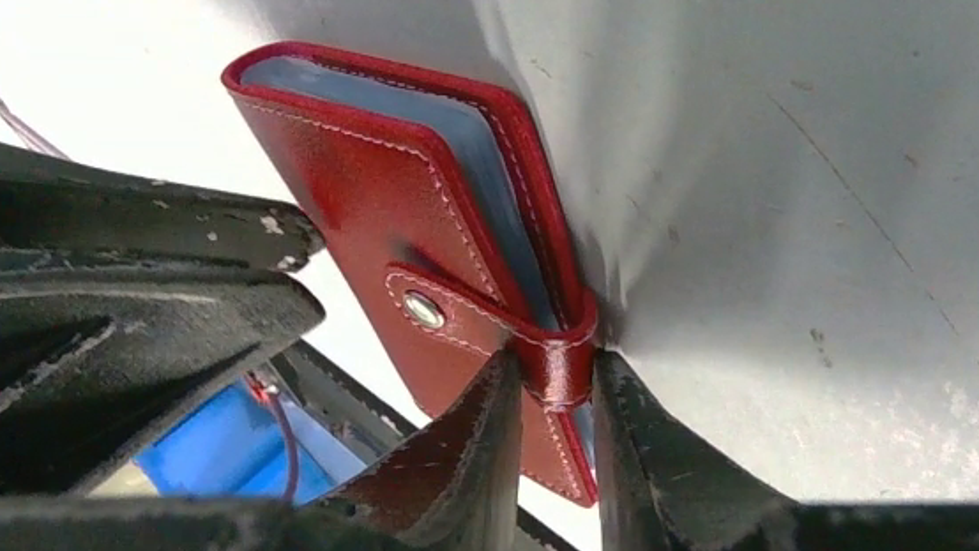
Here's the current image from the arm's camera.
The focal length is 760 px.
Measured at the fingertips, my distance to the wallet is 5.4 cm.
